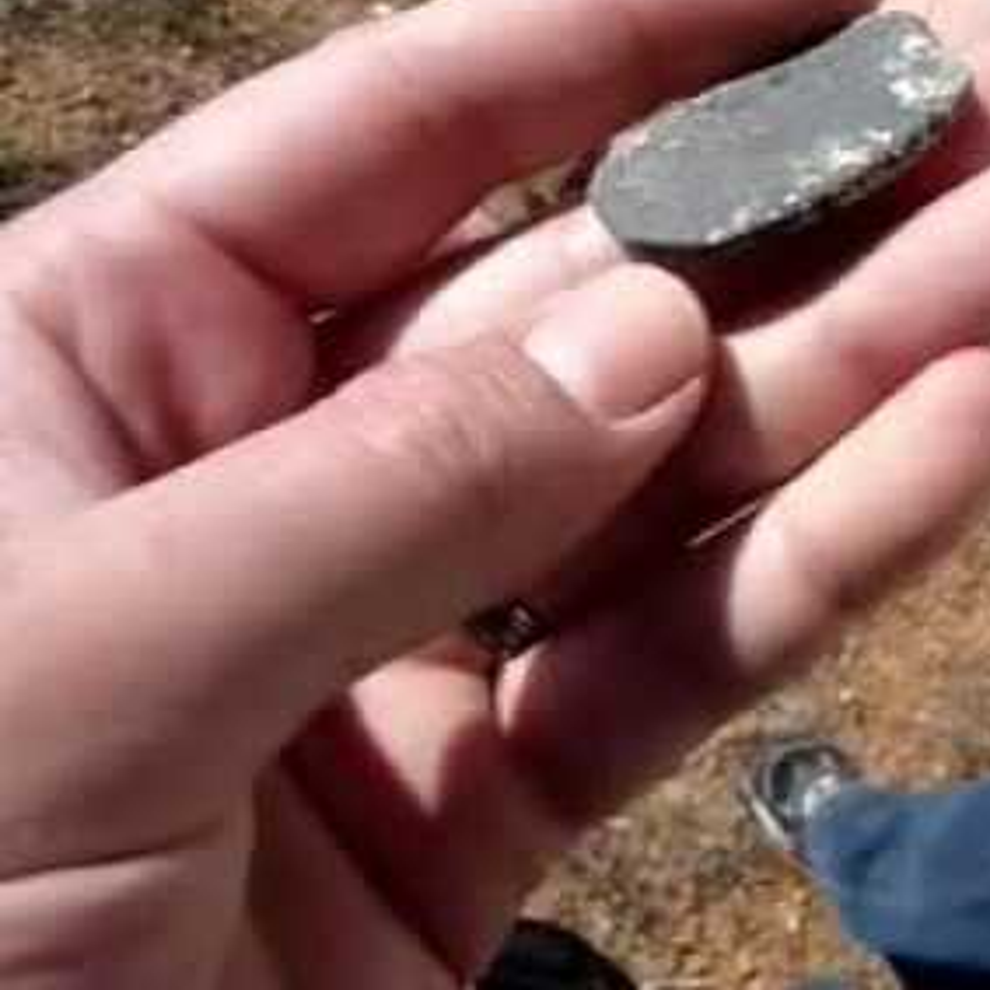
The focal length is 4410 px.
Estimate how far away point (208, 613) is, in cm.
175.4
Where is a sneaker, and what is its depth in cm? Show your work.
Location: (795, 788)
Endpoints: (760, 827), (830, 746)
Span in the image = √((830 - 760)² + (827 - 746)²) = 107 px
True span ≈ 7.0 cm
Distance from the camera = focal length × true span / span in the image = 4410 × 7.0 / 107 = 288.5 cm
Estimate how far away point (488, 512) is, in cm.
182.7
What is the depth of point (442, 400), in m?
1.815
